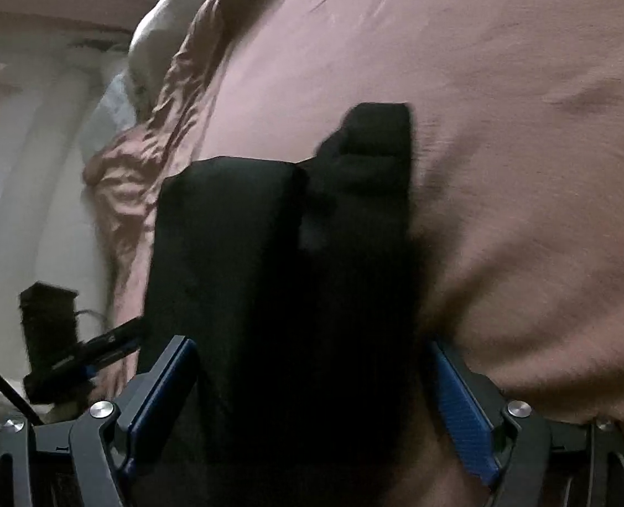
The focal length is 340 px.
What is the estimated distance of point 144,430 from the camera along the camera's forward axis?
0.07m

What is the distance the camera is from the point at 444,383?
0.303 feet

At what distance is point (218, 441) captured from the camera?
3.85 inches

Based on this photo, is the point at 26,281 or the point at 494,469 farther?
the point at 26,281

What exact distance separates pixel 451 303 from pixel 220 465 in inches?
3.85

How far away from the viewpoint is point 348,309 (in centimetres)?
11.5

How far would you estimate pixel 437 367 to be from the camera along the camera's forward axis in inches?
3.88

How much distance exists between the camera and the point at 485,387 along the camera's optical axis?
0.08 meters

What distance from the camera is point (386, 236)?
0.395 feet

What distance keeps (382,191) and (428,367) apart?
0.07 m

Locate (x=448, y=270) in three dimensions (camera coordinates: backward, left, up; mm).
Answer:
(-119, -50, -7)

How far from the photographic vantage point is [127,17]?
3.400 feet

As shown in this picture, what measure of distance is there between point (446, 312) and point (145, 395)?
101 millimetres

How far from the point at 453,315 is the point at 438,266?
2.0 centimetres

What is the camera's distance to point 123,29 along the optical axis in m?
1.09

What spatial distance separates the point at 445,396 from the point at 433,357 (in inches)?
0.58

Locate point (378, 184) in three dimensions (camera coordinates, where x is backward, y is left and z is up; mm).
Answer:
(-130, -26, 27)

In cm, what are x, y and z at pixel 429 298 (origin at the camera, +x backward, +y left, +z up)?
(-12.2, -4.3, -1.7)
